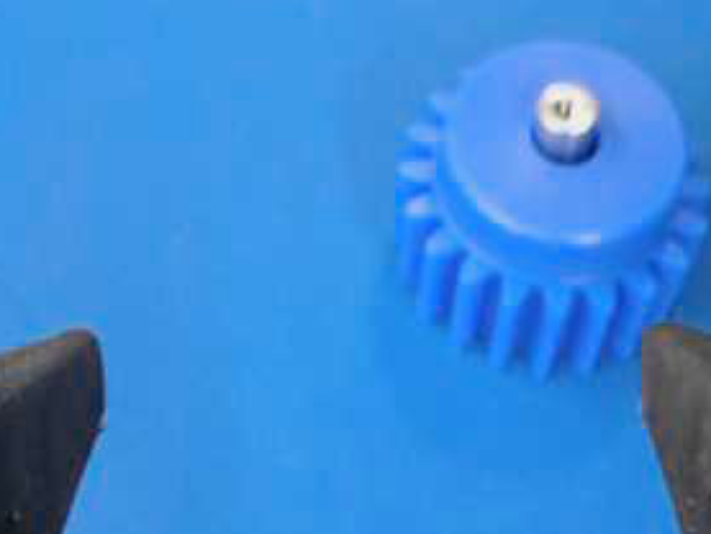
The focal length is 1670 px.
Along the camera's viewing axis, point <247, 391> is 34.2 cm out.
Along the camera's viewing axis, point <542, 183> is 31.8 cm out.
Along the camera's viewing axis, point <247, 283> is 35.5 cm out.
